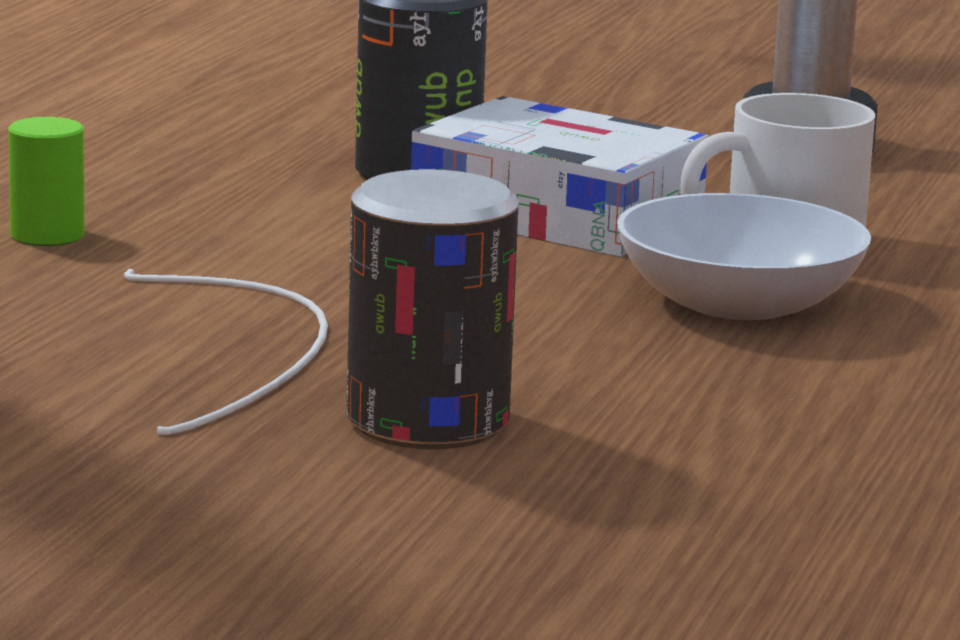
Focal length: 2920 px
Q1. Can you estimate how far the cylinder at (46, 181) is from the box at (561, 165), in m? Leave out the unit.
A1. 0.3

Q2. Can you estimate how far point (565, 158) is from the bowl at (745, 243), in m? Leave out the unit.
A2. 0.1

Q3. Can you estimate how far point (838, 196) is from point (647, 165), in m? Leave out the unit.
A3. 0.1

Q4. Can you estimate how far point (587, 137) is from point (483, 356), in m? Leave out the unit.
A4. 0.4

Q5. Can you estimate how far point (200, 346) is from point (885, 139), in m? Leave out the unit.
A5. 0.6

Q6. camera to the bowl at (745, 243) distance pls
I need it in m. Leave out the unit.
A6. 1.5

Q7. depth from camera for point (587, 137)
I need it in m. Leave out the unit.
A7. 1.6

